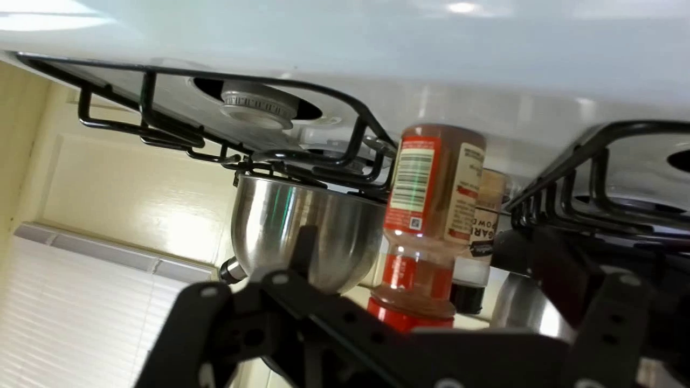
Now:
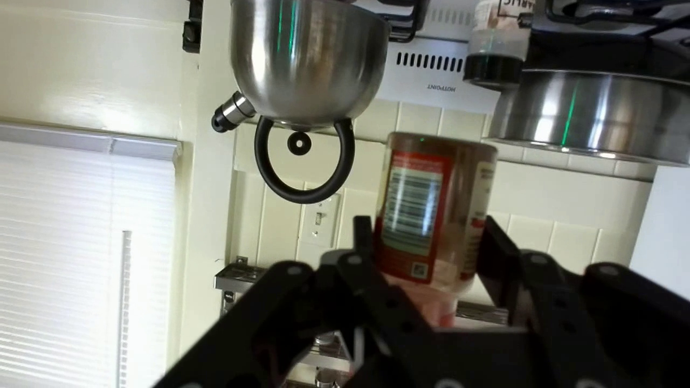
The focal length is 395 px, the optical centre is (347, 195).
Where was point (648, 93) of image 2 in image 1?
hidden
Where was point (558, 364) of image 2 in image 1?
on the gripper
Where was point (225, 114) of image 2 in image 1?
[229, 269]
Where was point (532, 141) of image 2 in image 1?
hidden
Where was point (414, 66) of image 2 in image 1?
hidden
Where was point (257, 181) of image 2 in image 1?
hidden
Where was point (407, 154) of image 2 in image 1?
moved
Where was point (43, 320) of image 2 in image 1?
out of view
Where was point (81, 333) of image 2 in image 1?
out of view
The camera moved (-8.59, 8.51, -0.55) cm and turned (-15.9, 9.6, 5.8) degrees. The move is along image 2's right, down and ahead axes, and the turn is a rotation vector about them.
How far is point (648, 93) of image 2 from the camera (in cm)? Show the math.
Same point in image 1: hidden, so can't triangulate
Depth ≈ 36.7 cm
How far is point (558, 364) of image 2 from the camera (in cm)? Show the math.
Same point in image 1: it moves with the camera, so can't triangulate
Depth ≈ 7.4 cm
